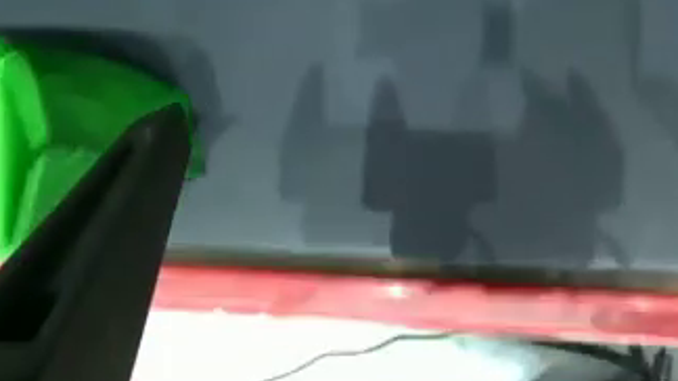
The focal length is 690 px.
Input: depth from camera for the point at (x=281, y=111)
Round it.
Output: The camera is 28 centimeters from the point at (x=281, y=111).
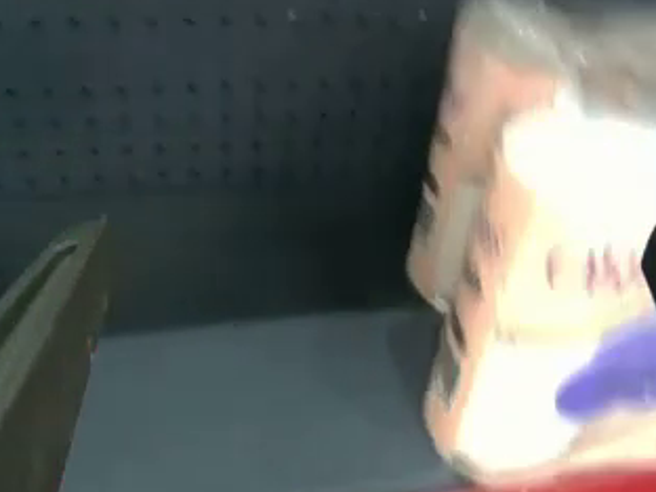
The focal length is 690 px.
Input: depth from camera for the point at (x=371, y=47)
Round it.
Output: The camera is 50 centimeters from the point at (x=371, y=47).
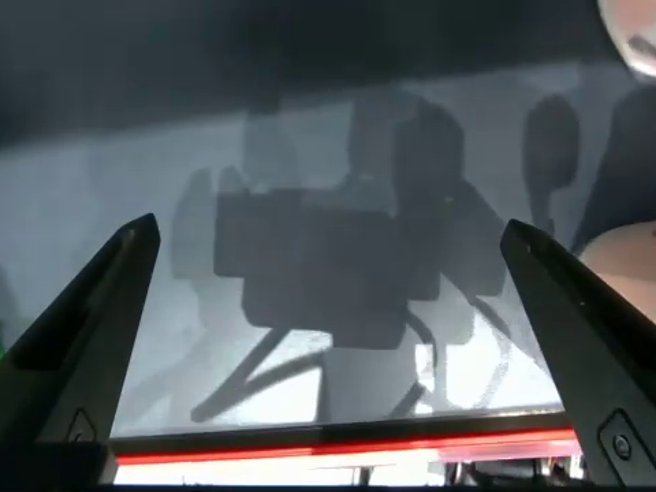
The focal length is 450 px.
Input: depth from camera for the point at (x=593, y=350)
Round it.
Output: The camera is 9 centimeters from the point at (x=593, y=350).
